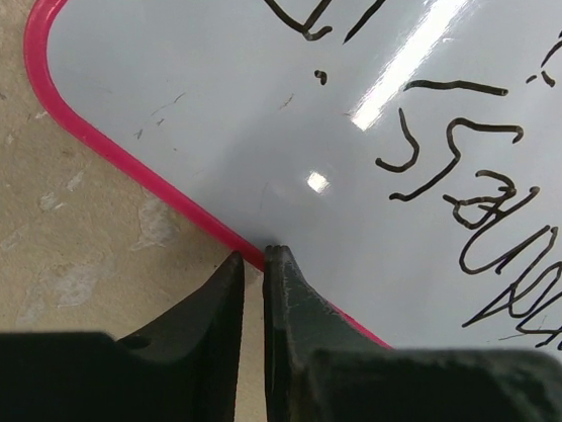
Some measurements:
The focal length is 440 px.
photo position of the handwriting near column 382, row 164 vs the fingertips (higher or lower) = higher
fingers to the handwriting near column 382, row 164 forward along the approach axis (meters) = 0.02
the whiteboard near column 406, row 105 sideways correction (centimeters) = 5 to the right
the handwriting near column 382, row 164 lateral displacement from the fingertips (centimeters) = 4 to the right
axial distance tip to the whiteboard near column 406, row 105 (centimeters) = 3
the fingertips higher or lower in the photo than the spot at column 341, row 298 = higher
